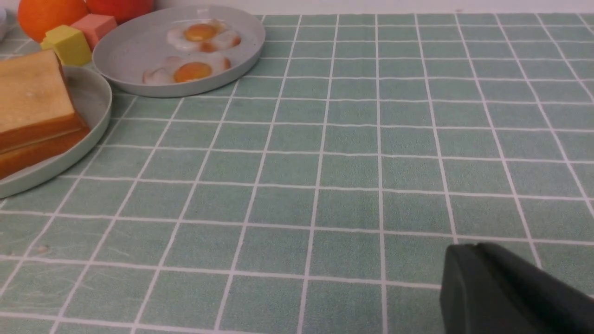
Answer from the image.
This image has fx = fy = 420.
Prompt: For this photo, is point 236,45 or point 29,239 closer to the camera?
Response: point 29,239

Prompt: For this photo, is point 1,264 or point 526,21 closer to the camera?
Response: point 1,264

Prompt: For this photo, is point 478,130 or point 4,234 closer to the camera?
Response: point 4,234

Prompt: Please report the distance between the lens and point 43,278. Measure in m.
Response: approx. 0.278 meters

Prompt: Estimate, in the real 3D scene, the distance from point 478,130 to point 43,278. Measure in m.
Response: approx. 0.351 meters

